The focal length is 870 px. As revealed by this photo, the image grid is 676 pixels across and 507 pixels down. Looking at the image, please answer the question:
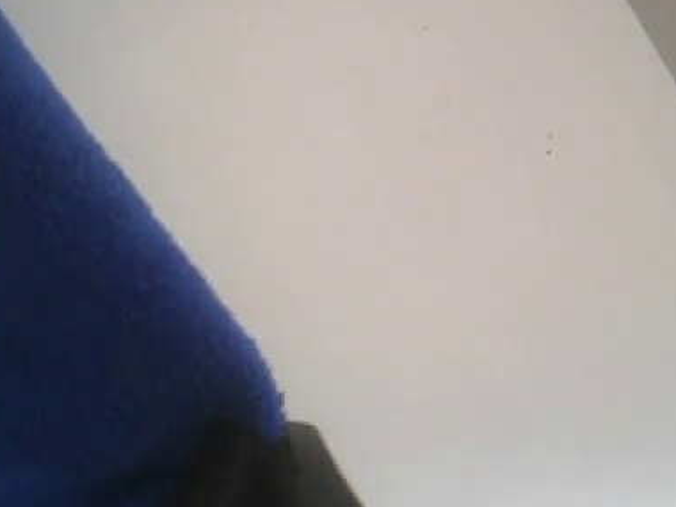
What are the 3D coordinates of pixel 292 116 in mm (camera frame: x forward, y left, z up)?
(256, 13, 40)

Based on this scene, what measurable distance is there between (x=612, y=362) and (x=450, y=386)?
75 mm

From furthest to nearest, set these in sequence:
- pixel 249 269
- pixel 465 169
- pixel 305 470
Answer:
pixel 465 169
pixel 249 269
pixel 305 470

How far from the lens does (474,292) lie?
0.280 meters

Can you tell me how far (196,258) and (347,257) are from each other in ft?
0.161

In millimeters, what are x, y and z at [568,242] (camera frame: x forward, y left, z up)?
(312, -79, 4)

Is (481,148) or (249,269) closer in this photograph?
(249,269)

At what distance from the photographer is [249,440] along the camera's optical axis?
4.22 inches

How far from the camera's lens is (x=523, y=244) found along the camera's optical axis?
0.299m

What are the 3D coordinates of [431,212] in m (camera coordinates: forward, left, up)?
(0.278, -0.029, 0.013)

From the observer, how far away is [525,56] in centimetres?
32.7

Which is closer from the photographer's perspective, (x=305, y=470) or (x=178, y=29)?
(x=305, y=470)

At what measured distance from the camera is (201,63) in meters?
0.242

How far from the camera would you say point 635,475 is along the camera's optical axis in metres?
0.300

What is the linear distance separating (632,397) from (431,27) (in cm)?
14.3

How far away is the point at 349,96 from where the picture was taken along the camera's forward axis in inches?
10.67

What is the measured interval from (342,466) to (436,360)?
47mm

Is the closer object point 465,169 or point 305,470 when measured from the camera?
point 305,470

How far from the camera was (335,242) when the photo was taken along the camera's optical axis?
9.95 inches

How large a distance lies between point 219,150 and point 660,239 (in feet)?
0.614

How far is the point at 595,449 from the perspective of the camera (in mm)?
292

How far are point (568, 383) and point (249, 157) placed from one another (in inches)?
5.12

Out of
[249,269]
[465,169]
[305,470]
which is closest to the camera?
[305,470]
